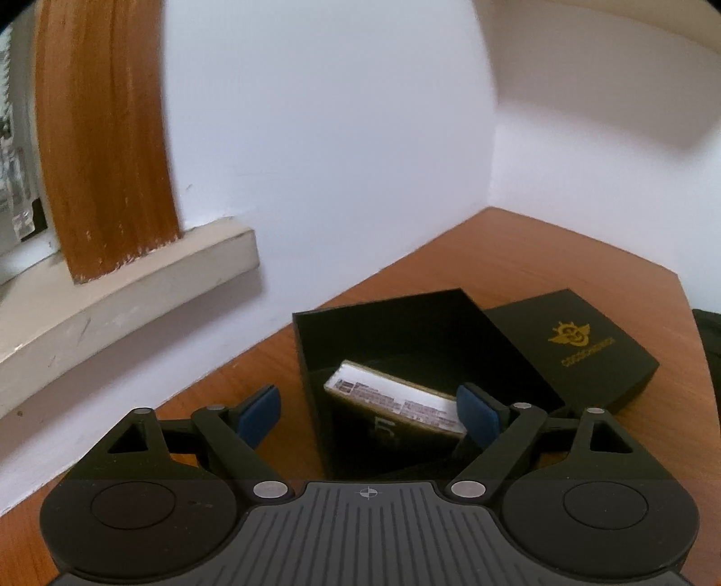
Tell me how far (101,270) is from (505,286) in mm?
376

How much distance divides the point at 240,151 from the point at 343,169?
108 millimetres

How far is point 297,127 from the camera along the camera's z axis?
0.227 metres

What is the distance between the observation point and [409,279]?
373 mm

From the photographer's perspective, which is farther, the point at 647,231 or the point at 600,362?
the point at 647,231

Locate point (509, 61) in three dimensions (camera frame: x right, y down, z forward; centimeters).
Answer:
(26.4, -45.4, 46.2)

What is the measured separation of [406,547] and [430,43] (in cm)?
43.8

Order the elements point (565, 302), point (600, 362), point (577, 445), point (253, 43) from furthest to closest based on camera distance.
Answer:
point (565, 302)
point (600, 362)
point (253, 43)
point (577, 445)

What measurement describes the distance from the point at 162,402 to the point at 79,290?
4.54 inches

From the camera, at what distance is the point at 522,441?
7.7 cm

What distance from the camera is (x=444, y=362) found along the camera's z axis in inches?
10.06

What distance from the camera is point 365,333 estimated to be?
237 mm

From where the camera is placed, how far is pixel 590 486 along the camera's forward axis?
1.94 inches

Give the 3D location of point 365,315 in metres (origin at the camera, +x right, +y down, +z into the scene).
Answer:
(-0.002, 0.006, 0.230)

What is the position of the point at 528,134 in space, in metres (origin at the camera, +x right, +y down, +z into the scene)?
(0.300, -0.321, 0.518)

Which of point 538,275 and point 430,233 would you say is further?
point 430,233

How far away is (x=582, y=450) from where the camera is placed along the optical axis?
0.216 ft

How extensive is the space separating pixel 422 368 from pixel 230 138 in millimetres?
215

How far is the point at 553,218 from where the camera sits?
56.6 cm

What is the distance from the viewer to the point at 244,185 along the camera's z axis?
212mm

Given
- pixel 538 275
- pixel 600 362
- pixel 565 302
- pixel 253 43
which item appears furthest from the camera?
pixel 538 275

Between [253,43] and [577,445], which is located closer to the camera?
[577,445]

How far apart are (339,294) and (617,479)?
311 mm
